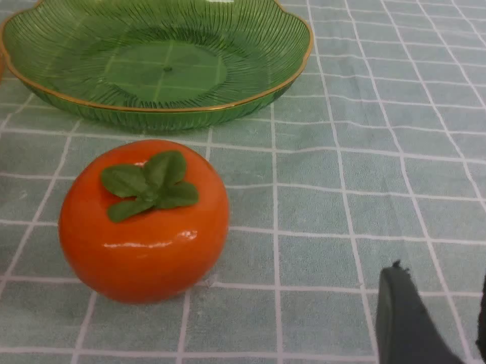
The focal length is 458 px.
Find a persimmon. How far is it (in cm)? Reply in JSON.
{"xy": [144, 227], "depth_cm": 20.4}
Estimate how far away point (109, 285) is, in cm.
20.4
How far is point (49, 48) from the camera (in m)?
0.390
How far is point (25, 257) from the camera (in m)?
0.254
